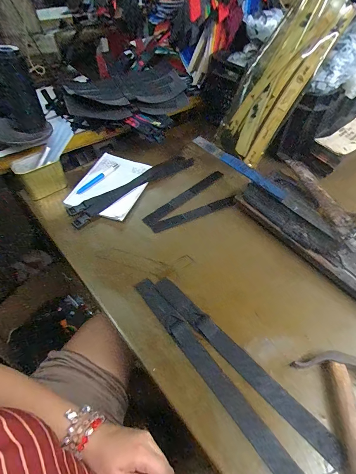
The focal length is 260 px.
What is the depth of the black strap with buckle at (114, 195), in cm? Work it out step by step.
Endpoints: (75, 218), (193, 160)
Physical span ≈ 33.6 cm
Span in the image = √((193 − 75)² + (218 − 160)²) = 131 px
Distance = focal length × physical span ÷ span in the image = 260 × 33.6 ÷ 131 = 66.7 cm
